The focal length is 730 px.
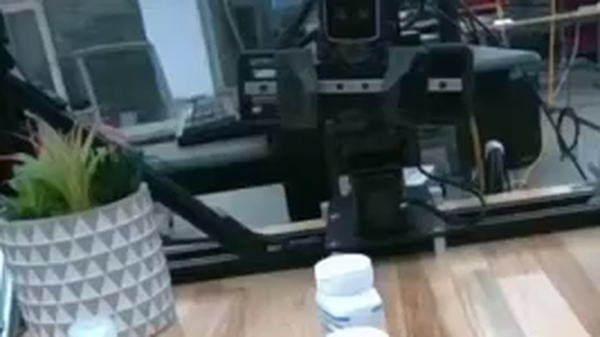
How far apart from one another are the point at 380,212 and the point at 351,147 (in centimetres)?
7.5

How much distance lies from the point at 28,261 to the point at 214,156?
619 mm

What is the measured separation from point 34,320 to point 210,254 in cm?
21.7

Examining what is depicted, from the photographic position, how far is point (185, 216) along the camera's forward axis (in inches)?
30.80

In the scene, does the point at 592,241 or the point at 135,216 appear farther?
the point at 592,241

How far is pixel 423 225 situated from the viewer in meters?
0.762

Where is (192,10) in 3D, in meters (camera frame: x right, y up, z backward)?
(-0.553, 0.816, -4.046)

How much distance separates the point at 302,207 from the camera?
3.980 ft

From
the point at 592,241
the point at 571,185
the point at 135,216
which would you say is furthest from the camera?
the point at 571,185

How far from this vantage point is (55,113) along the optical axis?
75.0 centimetres

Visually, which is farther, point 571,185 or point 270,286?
point 571,185

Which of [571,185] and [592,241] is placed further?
[571,185]

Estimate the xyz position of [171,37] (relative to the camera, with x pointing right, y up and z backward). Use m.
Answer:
(-0.664, 0.678, -4.058)

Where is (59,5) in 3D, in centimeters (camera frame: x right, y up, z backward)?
(-122.6, 82.0, -402.1)

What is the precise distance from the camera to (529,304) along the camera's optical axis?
0.573 metres

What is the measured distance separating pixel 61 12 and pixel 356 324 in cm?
386.2

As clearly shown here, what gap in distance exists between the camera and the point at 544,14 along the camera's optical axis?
4031mm

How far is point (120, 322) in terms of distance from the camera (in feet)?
2.054

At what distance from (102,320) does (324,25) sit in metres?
0.284

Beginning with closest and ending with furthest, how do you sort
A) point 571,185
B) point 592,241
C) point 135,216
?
point 135,216
point 592,241
point 571,185

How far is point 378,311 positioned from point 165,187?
13.91 inches

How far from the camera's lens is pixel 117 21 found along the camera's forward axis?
13.248 feet

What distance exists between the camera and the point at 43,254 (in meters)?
0.605
